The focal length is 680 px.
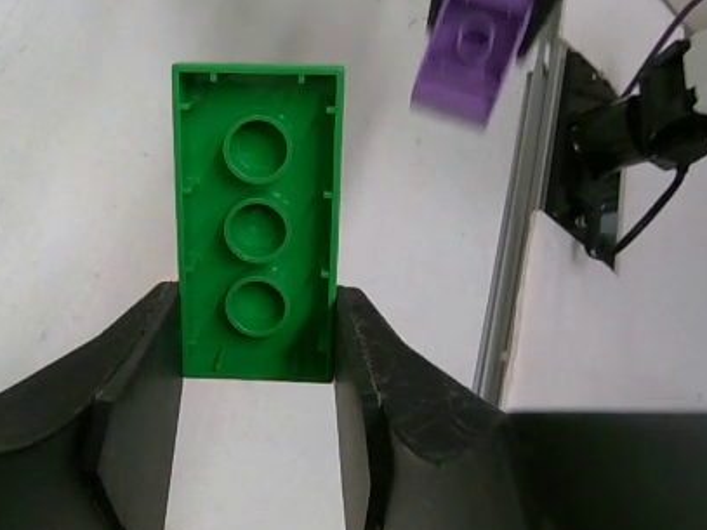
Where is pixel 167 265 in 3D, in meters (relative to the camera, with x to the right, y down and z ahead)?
(-0.105, 0.000, 0.379)

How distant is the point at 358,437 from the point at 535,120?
1.960 feet

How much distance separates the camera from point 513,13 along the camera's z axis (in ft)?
0.821

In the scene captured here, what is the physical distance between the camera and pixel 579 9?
726mm

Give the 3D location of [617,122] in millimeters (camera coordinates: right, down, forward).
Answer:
(234, -127, 624)

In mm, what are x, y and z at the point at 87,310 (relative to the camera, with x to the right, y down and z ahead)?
(-138, 24, 345)

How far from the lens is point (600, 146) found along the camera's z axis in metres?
0.642

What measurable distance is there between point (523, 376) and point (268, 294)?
456mm

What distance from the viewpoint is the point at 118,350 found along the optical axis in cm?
10.2

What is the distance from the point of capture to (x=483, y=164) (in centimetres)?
58.4

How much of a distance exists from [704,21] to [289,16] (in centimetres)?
64.5

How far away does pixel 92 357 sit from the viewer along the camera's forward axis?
9.8cm

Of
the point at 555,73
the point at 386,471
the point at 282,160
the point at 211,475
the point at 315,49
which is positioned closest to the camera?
the point at 386,471

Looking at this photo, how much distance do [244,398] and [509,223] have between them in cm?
30.0

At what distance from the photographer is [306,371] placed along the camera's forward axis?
14.7 cm

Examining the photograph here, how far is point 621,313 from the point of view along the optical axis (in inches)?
26.61

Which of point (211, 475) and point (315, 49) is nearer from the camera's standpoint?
point (211, 475)

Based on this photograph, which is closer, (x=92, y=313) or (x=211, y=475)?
(x=92, y=313)

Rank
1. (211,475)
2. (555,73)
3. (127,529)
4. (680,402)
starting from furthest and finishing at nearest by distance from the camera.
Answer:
(680,402), (555,73), (211,475), (127,529)

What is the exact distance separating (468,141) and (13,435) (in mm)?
537

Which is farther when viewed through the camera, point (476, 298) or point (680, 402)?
point (680, 402)

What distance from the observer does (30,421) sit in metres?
0.074

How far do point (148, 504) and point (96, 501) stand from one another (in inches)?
1.16
